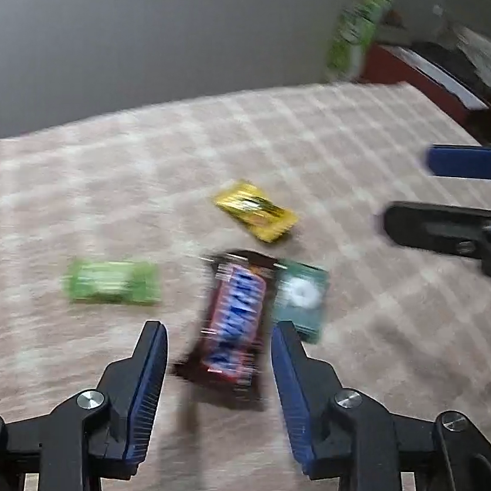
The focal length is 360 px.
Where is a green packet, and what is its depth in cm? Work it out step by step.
Pixel: (91, 281)
Endpoints: (64, 279), (159, 283)
Apparent span = sqrt((159 - 64)^2 + (283 - 279)^2) = 95 px
Physical span ≈ 5.0 cm
Distance from the camera = focal length * physical span / apparent span = 360 * 5.0 / 95 = 18.9 cm
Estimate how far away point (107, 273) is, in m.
0.180
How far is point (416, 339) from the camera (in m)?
0.177
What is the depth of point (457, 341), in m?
0.177
